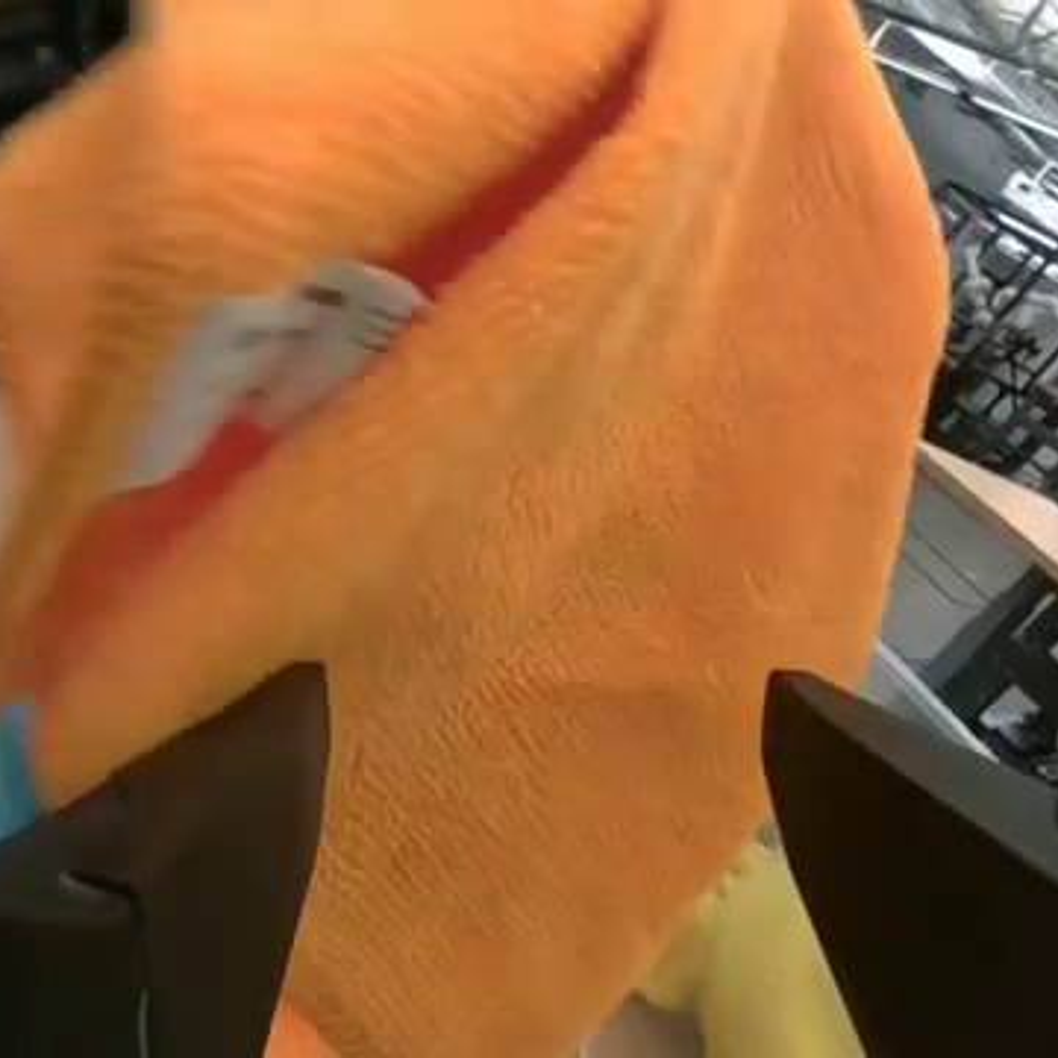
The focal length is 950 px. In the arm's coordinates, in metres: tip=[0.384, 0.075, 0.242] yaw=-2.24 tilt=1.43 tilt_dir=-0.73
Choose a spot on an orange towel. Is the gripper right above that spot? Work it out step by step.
Orange towel: at (565, 530)
Going straight down, the gripper lands at: (447, 863)
Gap right in the image ≈ -0.003 m
Gap up in the image ≈ 0.018 m
Image right, in the arm's axes = (cos(yaw), sin(yaw)) = (cos(-2.24), sin(-2.24)) = (-0.620, -0.784)
Image up, in the arm's axes = (-sin(yaw), cos(yaw)) = (0.784, -0.620)
Move = gap right · image right + gap up · image up = -0.003 · (-0.620, -0.784) + 0.018 · (0.784, -0.620) = (0.016, -0.009) m
Target = tip + move = (0.384, 0.075) + (0.016, -0.009) = (0.400, 0.066) m
Distance to move = √(0.016² + (-0.009)²) = 0.018 m
Lined up (within 0.02 m)? 0.018 < 0.02, so yes
